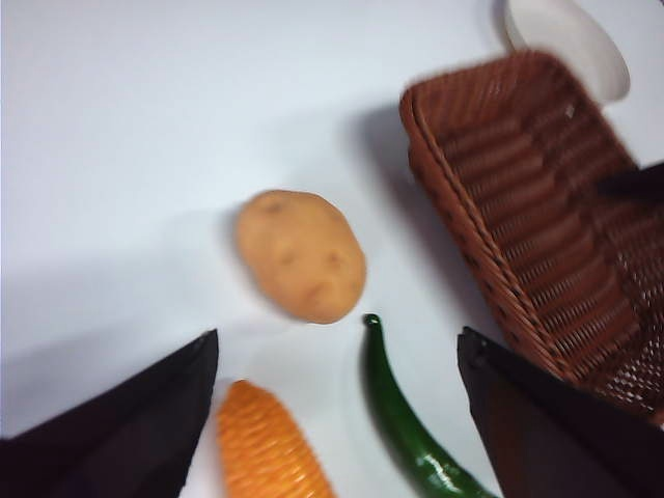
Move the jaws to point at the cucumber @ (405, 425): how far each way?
Right by 0.039 meters / down by 0.128 meters
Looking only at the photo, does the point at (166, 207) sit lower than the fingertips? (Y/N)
N
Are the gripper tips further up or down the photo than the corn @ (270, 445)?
Up
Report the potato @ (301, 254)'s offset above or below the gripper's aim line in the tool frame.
Down by 0.022 meters
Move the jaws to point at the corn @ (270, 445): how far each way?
Left by 0.033 meters / down by 0.095 meters
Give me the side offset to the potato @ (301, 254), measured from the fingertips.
Left by 0.021 meters
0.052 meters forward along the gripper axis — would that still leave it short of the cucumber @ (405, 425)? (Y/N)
Y
